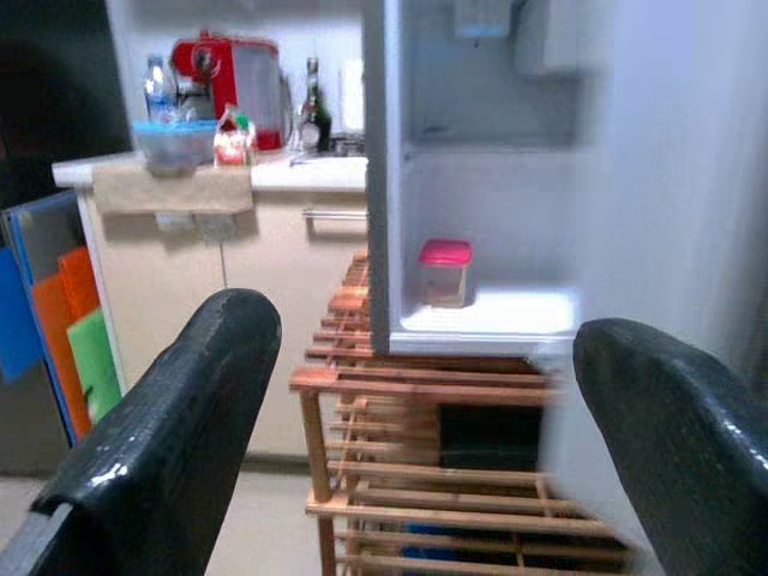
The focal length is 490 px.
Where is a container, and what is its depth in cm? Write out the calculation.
Position in the image: (447, 258)
Edge pixels: (422, 271), (467, 274)
Apparent span = √((467 - 422)² + (274 - 271)²) = 45 px
Actual span ≈ 5.4 cm
Depth = focal length × actual span / apparent span = 490 × 5.4 / 45 = 58.8 cm
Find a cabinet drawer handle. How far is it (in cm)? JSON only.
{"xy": [310, 215], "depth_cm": 94.5}
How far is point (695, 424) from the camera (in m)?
0.07
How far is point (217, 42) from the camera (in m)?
1.12
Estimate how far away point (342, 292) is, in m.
0.78
